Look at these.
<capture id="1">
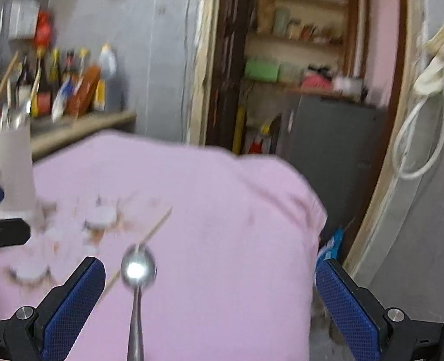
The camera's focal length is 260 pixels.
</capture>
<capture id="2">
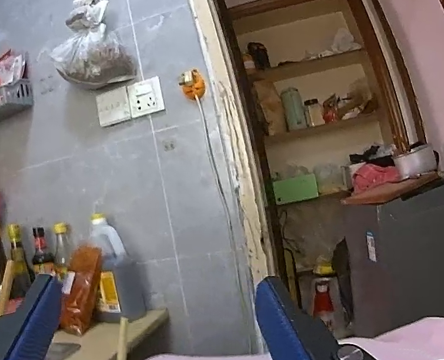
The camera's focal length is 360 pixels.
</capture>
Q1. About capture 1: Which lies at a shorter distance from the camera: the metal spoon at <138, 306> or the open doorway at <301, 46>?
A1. the metal spoon

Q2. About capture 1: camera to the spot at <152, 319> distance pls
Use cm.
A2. 17.5 centimetres

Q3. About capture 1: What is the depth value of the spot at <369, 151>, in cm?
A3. 108.5 centimetres

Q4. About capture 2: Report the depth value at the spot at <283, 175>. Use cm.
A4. 207.8 centimetres

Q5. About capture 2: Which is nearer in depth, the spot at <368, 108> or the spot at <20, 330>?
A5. the spot at <20, 330>

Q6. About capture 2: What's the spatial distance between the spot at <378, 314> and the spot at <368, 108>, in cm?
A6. 123.8 centimetres

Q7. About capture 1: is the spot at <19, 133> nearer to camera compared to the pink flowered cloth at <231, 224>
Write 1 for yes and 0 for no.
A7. 1

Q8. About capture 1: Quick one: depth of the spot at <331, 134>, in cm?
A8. 108.7 centimetres

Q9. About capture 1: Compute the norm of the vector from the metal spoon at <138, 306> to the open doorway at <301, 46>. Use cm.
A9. 210.2 centimetres

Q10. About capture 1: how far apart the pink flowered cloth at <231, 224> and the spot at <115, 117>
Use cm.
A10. 65.7 centimetres

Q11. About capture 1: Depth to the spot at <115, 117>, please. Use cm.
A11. 78.6 centimetres

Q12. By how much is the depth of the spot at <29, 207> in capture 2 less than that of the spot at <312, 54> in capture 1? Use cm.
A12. 87.9 centimetres

